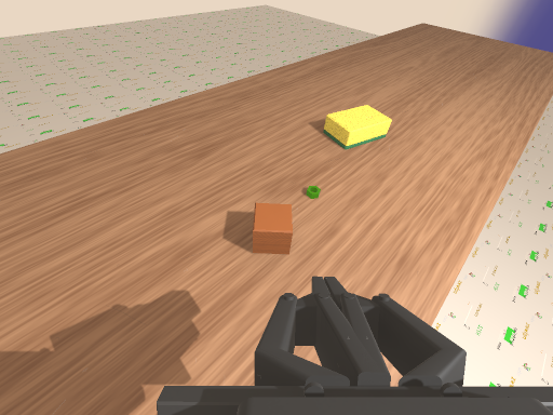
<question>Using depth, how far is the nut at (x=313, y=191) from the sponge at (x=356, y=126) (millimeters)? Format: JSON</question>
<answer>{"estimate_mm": 144}</answer>
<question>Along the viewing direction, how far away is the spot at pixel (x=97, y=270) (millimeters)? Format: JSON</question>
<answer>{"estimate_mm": 262}</answer>
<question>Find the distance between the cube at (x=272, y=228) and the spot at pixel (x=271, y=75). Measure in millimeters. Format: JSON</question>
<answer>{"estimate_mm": 506}</answer>
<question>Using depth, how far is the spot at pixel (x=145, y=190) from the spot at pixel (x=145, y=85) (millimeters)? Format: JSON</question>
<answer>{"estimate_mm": 2528}</answer>
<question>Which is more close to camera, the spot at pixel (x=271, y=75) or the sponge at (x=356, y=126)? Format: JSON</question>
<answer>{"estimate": "sponge at (x=356, y=126)"}</answer>
